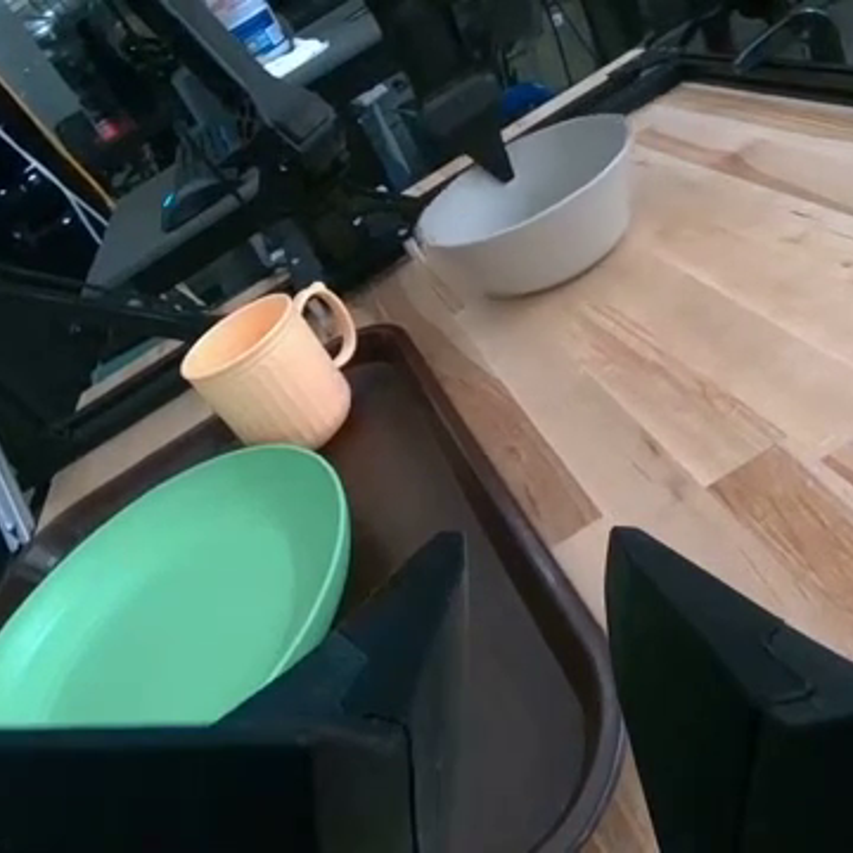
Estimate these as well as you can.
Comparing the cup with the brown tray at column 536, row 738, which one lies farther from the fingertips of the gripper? the cup
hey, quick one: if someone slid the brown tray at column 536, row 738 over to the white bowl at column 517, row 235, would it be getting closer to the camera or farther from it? farther
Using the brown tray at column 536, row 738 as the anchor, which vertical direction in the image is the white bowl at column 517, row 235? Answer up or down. up
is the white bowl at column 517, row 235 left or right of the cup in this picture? right
